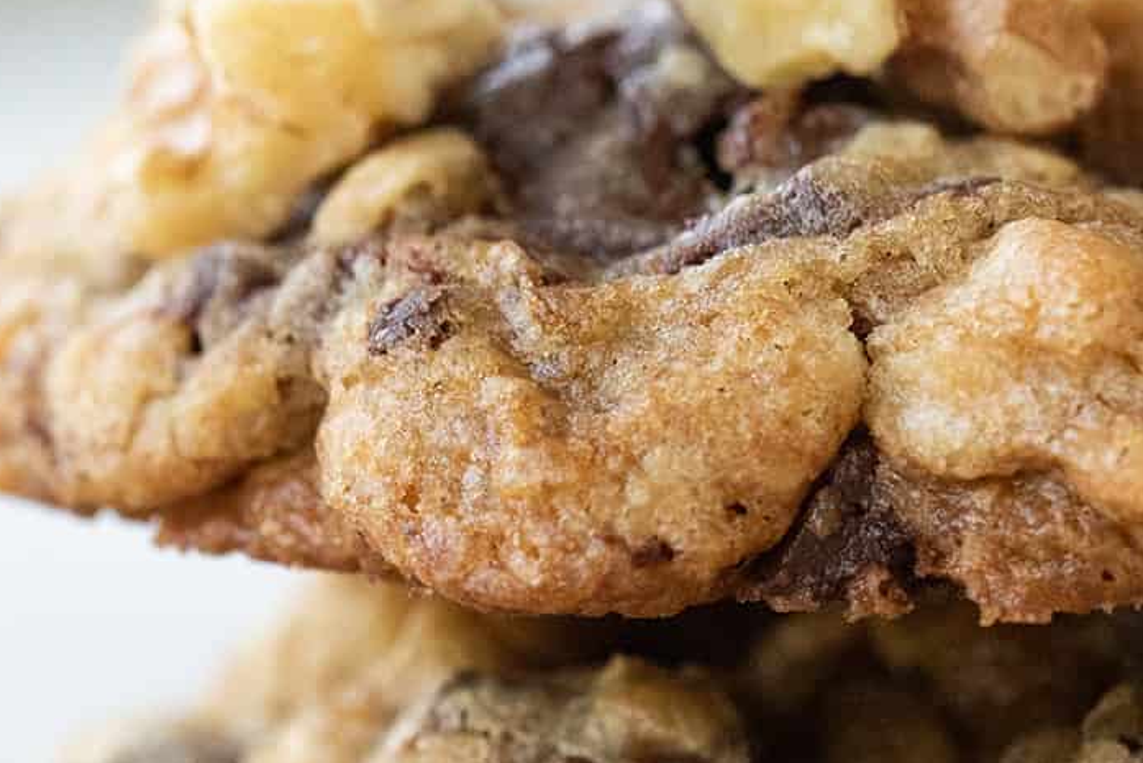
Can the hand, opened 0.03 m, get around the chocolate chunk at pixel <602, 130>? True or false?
True

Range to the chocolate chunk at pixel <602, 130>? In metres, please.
Around 0.248 m

